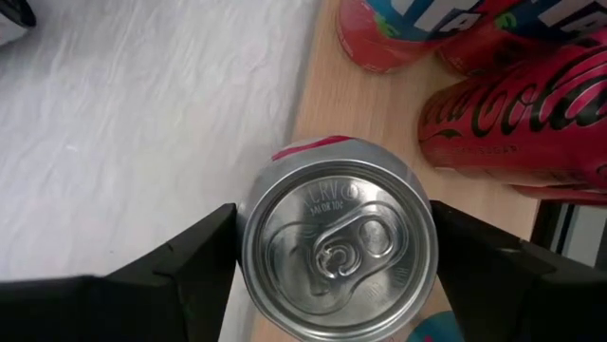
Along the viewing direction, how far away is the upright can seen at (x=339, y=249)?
87 millimeters or so.
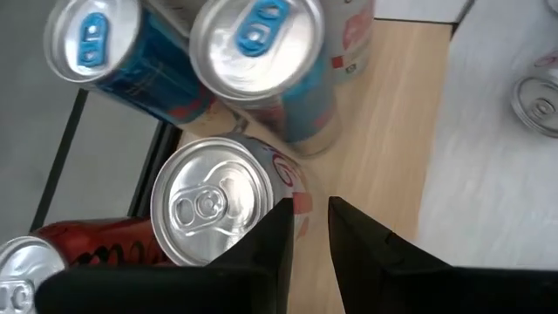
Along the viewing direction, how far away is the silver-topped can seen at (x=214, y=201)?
118 millimeters or so.
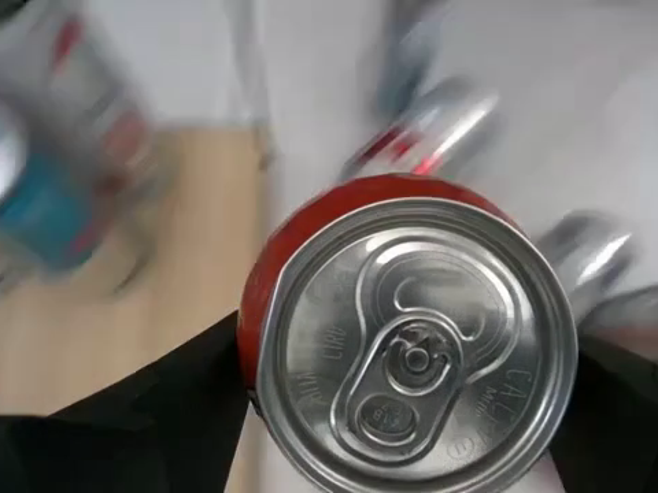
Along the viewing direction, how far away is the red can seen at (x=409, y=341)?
73 millimeters or so.
